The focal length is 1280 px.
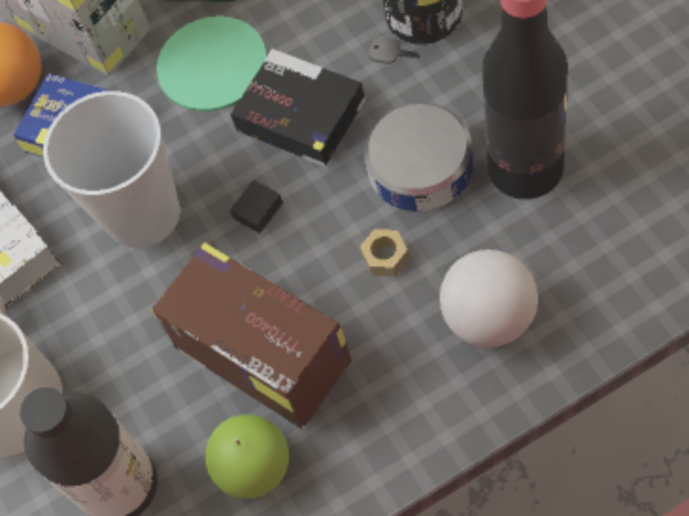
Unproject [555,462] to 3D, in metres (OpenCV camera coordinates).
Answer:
(0.255, 0.246, 1.546)

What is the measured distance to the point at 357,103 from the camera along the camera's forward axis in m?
1.064

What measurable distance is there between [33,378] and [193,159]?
0.243 meters

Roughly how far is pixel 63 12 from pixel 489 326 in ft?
1.456

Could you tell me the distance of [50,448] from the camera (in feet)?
2.706

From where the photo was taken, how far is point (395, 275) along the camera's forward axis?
0.999 meters

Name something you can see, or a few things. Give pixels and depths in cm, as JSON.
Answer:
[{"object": "block", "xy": [255, 206], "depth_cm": 102.8}, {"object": "cup", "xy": [106, 159], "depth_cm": 103.2}, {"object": "box", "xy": [253, 335], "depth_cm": 91.3}, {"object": "coaster", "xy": [210, 63], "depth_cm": 111.2}]

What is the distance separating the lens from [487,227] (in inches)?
39.74

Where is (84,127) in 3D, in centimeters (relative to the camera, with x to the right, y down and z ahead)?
(-20.2, -10.1, 99.5)

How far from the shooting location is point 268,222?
3.405ft

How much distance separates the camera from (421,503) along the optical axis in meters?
0.927

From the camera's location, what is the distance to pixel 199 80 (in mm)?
1105

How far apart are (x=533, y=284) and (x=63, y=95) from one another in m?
0.435

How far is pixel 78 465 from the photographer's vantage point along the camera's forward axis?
83.5cm
